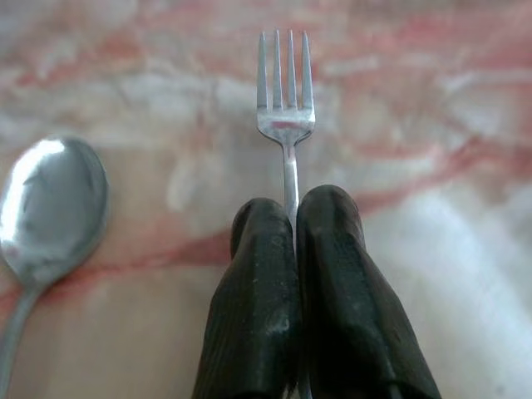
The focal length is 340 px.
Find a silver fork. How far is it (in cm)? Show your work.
Pixel: (287, 125)
Edges: (262, 133), (310, 133)
Size in pixels = 310 − 262 = 48 px
Actual size ≈ 2.0 cm
Distance from the camera = focal length × actual size / size in pixels = 340 × 2.0 / 48 = 14.2 cm
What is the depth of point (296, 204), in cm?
12.0
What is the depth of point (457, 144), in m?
0.157
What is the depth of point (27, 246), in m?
0.121
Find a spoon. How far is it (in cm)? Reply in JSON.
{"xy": [54, 199], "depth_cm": 12.8}
